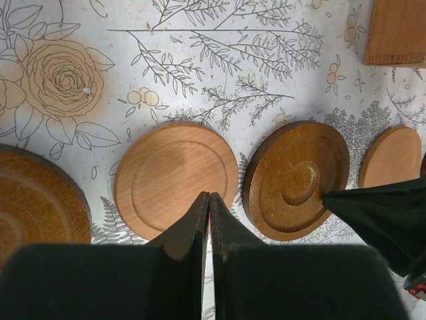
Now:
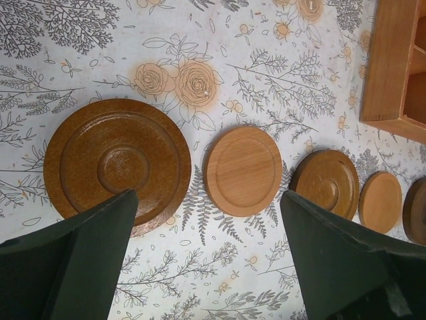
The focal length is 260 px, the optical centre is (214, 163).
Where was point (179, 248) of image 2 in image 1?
hidden
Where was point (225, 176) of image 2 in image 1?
[150, 202]
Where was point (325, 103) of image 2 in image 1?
[303, 51]
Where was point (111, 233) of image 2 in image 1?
on the gripper
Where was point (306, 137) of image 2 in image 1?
[275, 110]
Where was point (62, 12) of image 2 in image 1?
out of view
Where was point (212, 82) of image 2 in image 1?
[92, 69]
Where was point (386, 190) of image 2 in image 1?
[399, 150]
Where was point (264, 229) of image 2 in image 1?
hidden
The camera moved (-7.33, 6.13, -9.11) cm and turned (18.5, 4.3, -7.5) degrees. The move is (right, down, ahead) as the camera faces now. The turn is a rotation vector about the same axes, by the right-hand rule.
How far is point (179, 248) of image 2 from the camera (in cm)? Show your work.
Match in image 1: hidden, so can't triangulate
Depth by eye ≈ 23.7 cm
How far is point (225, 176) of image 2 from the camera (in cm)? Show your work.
Match in image 1: (150, 202)
Lens distortion: small
Corrected for the turn = (150, 202) rotated by (-18.5, -4.3, 7.5) degrees = (110, 286)
Disparity in x = 110 - 225 = -115 px
Pixels from centre = 110 - 214 = -104 px
Depth = (focal length * move right - pixels from centre * move ahead) / disparity = (260 * (-7.33) - (-104) * (-9.11)) / (-115) = (-1905.8 - 947.44) / (-115) = -2853.24 / (-115) = 24.8 cm
